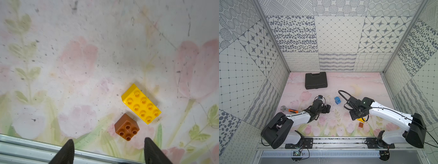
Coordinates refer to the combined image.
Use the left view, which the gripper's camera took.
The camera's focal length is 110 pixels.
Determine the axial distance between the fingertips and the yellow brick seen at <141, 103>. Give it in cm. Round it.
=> 8 cm.
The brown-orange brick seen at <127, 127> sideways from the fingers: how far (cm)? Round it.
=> 3 cm to the right.
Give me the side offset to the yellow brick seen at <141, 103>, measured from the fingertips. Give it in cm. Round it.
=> 5 cm to the right.
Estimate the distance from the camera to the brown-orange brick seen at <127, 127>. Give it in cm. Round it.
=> 19 cm.
